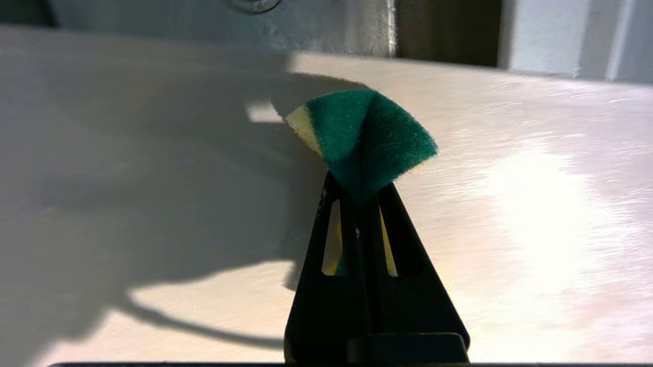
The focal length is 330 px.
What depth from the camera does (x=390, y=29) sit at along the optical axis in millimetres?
582

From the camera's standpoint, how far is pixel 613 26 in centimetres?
48.5

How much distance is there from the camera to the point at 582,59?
50.8 cm

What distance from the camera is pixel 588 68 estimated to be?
50.8 cm

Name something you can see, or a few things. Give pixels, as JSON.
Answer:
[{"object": "sponge", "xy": [365, 134]}, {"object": "board", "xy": [510, 230]}]

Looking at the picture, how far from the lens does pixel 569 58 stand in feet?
1.672
